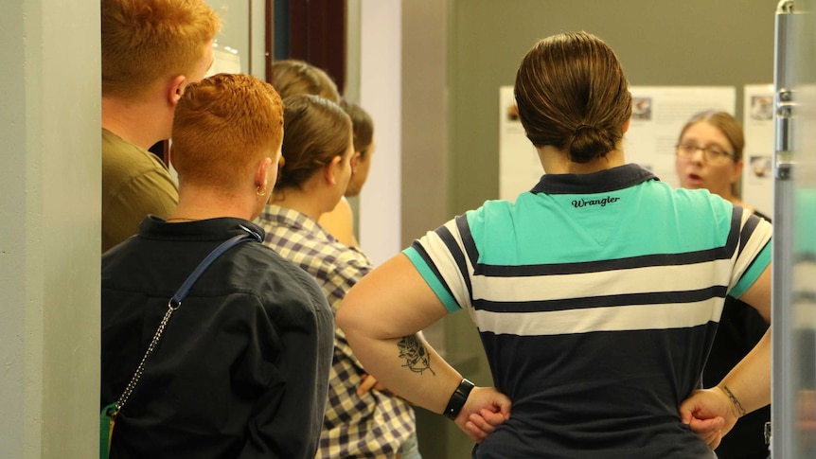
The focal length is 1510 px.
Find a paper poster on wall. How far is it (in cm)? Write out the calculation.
Pixel: (637, 141)
Edges: (499, 158), (734, 105)
Span in the image = sqrt((734 - 499)**2 + (158 - 105)**2) = 241 px
Physical span ~ 64.5 cm
Depth = focal length * physical span / span in the image = 1510 * 64.5 / 241 = 404.1 cm
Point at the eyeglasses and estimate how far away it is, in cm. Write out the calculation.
Pixel: (706, 152)
Edges: (677, 149), (733, 157)
Span in the image = sqrt((733 - 677)**2 + (157 - 149)**2) = 57 px
Physical span ~ 13.6 cm
Depth = focal length * physical span / span in the image = 1510 * 13.6 / 57 = 360.3 cm
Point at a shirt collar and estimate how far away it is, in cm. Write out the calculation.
Pixel: (594, 181)
Edges: (530, 190), (653, 174)
Span in the image = sqrt((653 - 530)**2 + (190 - 174)**2) = 124 px
Physical span ~ 19.3 cm
Depth = focal length * physical span / span in the image = 1510 * 19.3 / 124 = 235.0 cm
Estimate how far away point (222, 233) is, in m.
2.41
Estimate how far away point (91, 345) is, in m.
2.26
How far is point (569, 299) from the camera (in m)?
2.31
